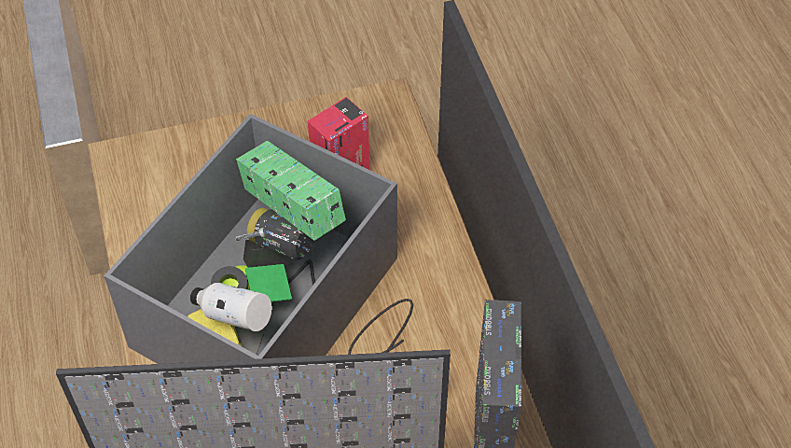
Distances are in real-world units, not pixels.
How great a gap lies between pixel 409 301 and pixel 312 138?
0.346 metres

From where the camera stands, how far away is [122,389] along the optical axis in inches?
65.09

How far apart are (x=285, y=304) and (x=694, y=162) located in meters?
1.761

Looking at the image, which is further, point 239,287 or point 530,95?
point 530,95

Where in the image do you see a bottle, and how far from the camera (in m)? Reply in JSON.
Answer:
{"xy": [233, 305], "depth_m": 1.971}

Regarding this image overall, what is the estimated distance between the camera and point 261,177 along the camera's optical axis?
204.9 centimetres

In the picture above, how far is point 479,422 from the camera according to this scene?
1804 millimetres

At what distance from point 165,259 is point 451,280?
0.505 m

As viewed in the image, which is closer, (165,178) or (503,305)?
(503,305)

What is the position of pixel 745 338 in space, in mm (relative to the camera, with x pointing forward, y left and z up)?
(3187, -910, -297)

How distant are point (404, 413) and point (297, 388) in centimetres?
17.2

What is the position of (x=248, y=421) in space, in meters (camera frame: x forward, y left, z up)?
(1.746, 0.209, -0.281)

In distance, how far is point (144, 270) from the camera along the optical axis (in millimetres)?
2033

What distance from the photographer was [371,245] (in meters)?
2.073

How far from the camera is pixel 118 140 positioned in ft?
7.857

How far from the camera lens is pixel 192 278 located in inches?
86.52

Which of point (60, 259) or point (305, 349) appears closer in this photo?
point (305, 349)

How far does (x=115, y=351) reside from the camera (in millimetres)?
3165
